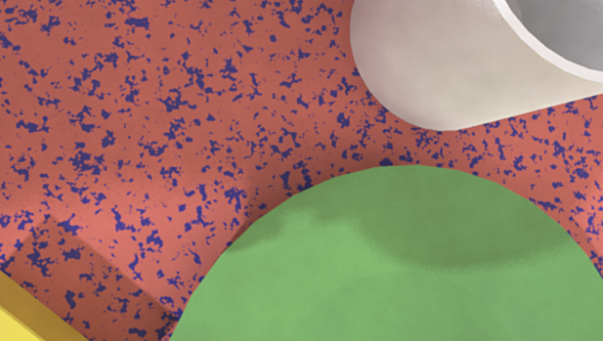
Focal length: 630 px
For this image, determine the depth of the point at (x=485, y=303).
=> 10.7 in
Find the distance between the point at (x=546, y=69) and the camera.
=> 6.8 in
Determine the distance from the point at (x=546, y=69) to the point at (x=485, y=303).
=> 5.2 in
